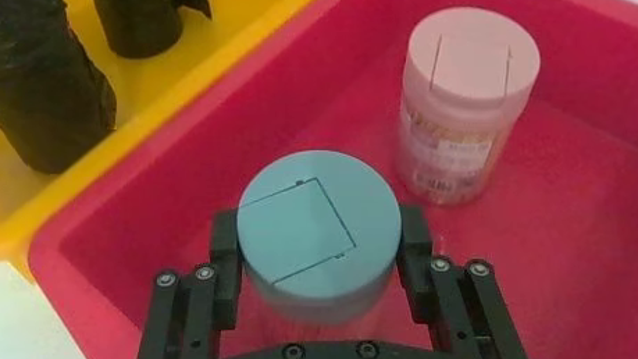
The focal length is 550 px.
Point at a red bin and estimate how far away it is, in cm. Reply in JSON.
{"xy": [102, 212], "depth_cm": 18.6}
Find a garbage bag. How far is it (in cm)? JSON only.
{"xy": [24, 66], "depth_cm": 21.4}
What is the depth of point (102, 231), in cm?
19.1
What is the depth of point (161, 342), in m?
0.12
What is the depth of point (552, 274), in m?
0.23
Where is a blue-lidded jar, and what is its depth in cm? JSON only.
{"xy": [316, 224], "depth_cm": 15.4}
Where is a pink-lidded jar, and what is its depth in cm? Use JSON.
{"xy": [462, 100], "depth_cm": 19.8}
